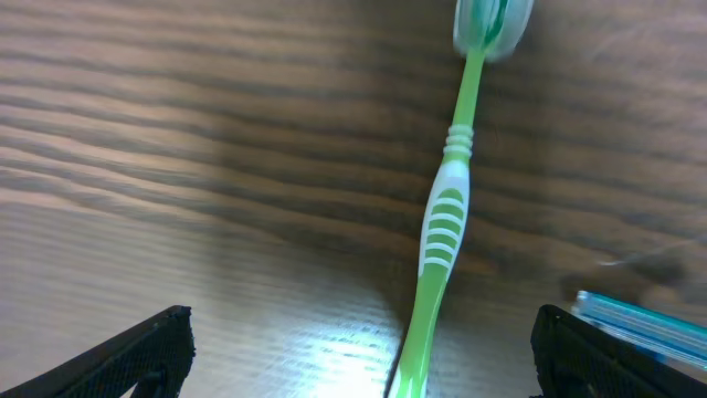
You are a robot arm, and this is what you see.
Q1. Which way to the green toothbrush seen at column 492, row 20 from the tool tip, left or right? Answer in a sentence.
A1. Measured against the claw, the green toothbrush seen at column 492, row 20 lies right.

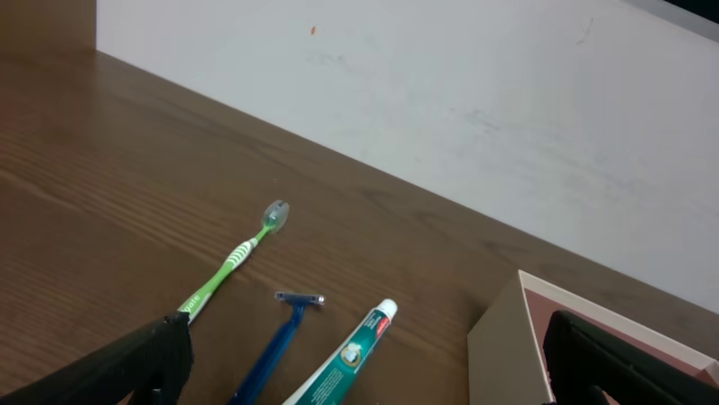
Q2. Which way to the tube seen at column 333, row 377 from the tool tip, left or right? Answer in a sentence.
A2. Measured against the claw, the tube seen at column 333, row 377 lies left.

